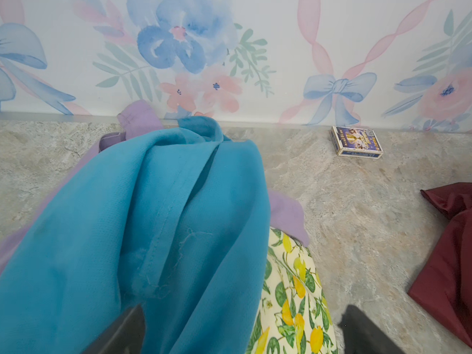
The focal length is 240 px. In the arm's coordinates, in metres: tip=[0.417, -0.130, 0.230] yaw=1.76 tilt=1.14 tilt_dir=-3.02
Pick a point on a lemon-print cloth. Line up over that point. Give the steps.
Lemon-print cloth: at (292, 353)
Going straight down, the gripper lands at: (222, 344)
Error right in the image: about 0.064 m
Error up in the image: about 0.001 m
Image right, in the arm's axes = (cos(yaw), sin(yaw)) = (cos(1.76), sin(1.76)) = (-0.188, 0.982)
Image up, in the arm's axes = (-sin(yaw), cos(yaw)) = (-0.982, -0.188)
Move = error right * image right + error up * image up = 0.064 * (-0.188, 0.982) + 0.001 * (-0.982, -0.188) = (-0.013, 0.063) m
Goal = tip + move = (0.417, -0.130) + (-0.013, 0.063) = (0.404, -0.067) m
Length of the move = sqrt((-0.013)^2 + 0.063^2) = 0.064 m
Lined up before the move (within 0.02 m)? 0.064 >= 0.02, so no
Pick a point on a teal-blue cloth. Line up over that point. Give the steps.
Teal-blue cloth: at (152, 231)
Going straight down, the gripper lands at: (222, 344)
Error right in the image: about -0.054 m
Error up in the image: about 0.064 m
Image right, in the arm's axes = (cos(yaw), sin(yaw)) = (cos(1.76), sin(1.76)) = (-0.188, 0.982)
Image up, in the arm's axes = (-sin(yaw), cos(yaw)) = (-0.982, -0.188)
Move = error right * image right + error up * image up = -0.054 * (-0.188, 0.982) + 0.064 * (-0.982, -0.188) = (-0.053, -0.065) m
Goal = tip + move = (0.417, -0.130) + (-0.053, -0.065) = (0.364, -0.195) m
Length of the move = sqrt((-0.053)^2 + (-0.065)^2) = 0.084 m
Lined up before the move (within 0.02 m)? 0.084 >= 0.02, so no
